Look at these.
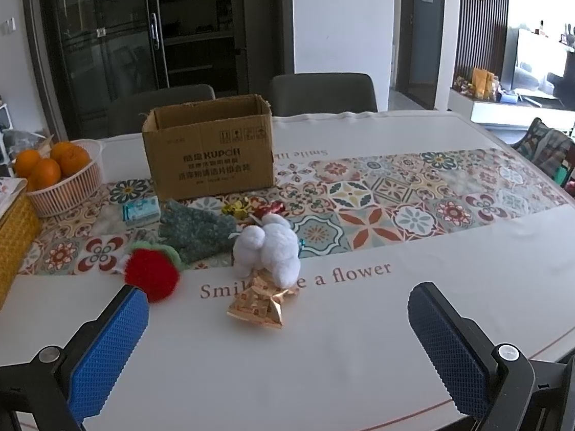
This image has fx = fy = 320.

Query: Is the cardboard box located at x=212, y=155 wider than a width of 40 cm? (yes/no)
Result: No
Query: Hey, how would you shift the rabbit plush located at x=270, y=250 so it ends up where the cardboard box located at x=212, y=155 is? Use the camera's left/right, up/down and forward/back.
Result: Left 10.8 cm, up 14.2 cm, forward 14.4 cm
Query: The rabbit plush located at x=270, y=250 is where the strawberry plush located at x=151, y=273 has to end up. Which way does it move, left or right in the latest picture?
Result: Right
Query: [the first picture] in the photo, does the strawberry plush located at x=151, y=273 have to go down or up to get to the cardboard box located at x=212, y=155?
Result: Up
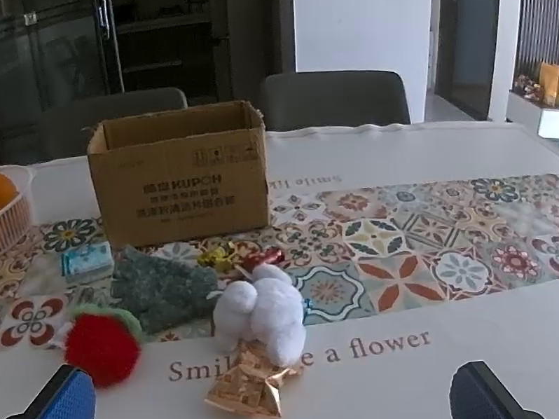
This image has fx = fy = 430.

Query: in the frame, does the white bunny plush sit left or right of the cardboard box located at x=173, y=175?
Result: Right
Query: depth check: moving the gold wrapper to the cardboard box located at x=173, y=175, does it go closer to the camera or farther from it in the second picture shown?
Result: Farther
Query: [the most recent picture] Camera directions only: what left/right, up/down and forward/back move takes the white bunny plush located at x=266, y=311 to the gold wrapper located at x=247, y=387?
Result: Left 1.6 cm, down 6.1 cm, back 4.5 cm
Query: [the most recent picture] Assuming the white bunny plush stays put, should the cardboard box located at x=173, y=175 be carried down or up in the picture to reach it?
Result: Down
